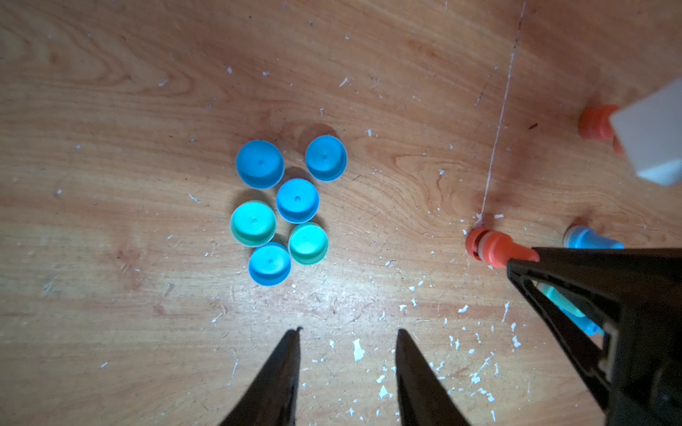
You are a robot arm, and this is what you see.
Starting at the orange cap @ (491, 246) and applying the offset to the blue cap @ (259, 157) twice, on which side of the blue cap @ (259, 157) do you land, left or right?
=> Left
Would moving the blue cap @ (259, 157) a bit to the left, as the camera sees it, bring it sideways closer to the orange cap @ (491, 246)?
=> No
